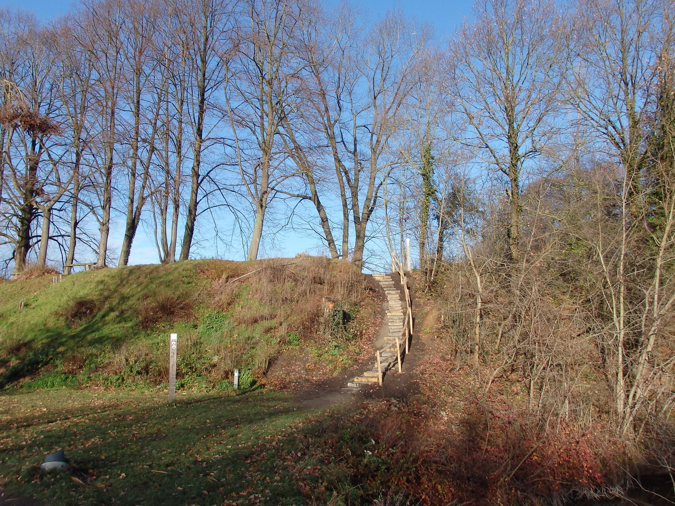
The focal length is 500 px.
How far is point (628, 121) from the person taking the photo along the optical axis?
16377mm

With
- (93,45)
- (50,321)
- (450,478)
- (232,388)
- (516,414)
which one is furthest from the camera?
(93,45)

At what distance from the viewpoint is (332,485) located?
845 cm

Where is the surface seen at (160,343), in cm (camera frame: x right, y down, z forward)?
(-641, 327, 1844)

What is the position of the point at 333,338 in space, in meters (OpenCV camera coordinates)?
(-0.13, 3.17, 18.74)

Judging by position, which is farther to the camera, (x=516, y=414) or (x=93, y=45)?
(x=93, y=45)

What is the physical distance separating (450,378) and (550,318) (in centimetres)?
387

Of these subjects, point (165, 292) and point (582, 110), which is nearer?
point (582, 110)

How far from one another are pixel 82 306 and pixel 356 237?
13570 mm

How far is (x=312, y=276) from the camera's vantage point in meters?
22.9

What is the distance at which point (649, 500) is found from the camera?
10.3 meters

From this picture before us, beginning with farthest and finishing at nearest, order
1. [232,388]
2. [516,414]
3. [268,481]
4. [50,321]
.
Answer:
[50,321] > [232,388] > [516,414] > [268,481]

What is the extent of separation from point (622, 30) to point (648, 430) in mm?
13208

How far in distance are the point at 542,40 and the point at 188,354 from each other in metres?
18.0

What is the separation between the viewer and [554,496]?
10.1 metres

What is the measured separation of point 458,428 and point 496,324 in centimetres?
435

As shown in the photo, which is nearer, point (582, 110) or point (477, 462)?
point (477, 462)

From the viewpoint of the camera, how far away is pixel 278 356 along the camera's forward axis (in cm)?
1796

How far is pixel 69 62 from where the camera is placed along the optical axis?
2609cm

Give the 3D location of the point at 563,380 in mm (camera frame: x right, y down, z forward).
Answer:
(5386, 3037, 11737)

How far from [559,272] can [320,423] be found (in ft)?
27.8

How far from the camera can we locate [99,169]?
2529 centimetres

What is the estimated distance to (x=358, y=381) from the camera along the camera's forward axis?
1570 cm
